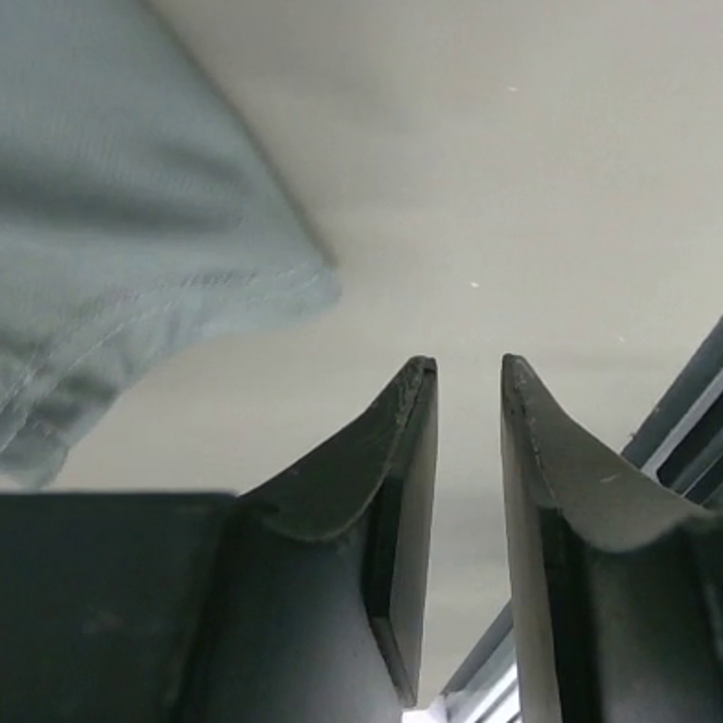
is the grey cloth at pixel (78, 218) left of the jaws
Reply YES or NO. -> YES.
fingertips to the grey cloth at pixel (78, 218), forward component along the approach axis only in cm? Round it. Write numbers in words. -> Four centimetres.
